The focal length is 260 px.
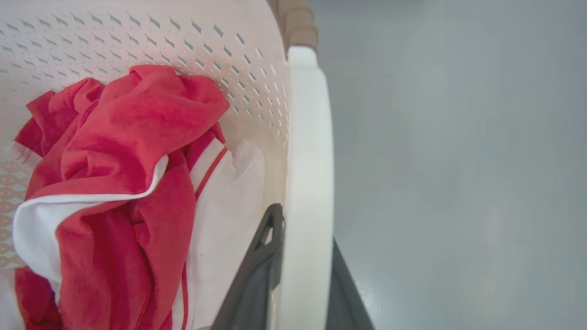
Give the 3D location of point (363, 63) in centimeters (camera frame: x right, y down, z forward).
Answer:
(6.1, -8.9, 22.9)

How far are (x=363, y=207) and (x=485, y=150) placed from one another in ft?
0.364

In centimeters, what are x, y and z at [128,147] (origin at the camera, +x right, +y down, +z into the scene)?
(-8.6, -0.9, 13.3)

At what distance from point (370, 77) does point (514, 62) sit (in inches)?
4.86

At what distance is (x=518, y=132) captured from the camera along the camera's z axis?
21.3cm

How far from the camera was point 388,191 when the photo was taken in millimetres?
215

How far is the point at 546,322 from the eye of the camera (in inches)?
7.63

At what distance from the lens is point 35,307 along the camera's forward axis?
0.455ft

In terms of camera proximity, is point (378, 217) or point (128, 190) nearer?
point (128, 190)

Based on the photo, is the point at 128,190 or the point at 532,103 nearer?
the point at 128,190

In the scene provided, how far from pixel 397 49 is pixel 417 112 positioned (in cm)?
5.9

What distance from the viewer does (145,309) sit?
0.499 ft

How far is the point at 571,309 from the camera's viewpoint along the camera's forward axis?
0.633 feet

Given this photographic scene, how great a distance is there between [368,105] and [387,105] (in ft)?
0.053

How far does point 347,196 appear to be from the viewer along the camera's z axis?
217 millimetres

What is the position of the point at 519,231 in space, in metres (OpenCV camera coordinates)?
(0.180, 0.053, 0.204)

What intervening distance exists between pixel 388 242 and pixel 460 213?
63 millimetres

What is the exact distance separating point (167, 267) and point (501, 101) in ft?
0.925

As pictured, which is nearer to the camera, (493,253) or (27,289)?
(27,289)

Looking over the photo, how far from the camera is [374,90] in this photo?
0.226 metres

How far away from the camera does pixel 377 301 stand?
0.209m
